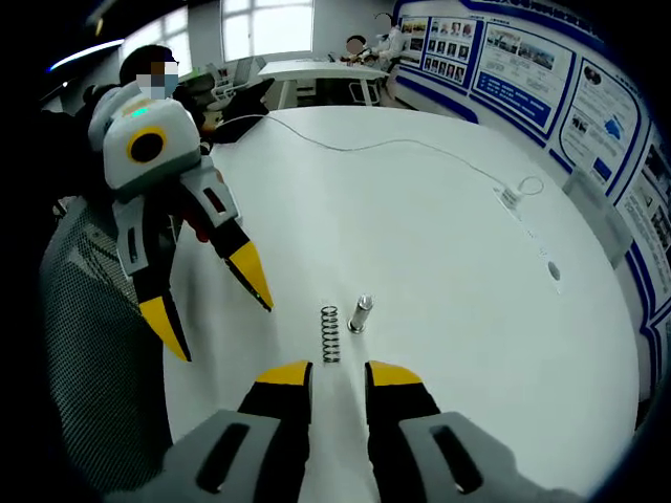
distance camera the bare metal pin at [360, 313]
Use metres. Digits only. 0.162
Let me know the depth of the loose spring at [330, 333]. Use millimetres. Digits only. 196
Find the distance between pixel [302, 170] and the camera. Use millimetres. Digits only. 345
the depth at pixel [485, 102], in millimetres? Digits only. 1563
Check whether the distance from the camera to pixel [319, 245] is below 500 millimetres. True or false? True.
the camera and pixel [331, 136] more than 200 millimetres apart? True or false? True.
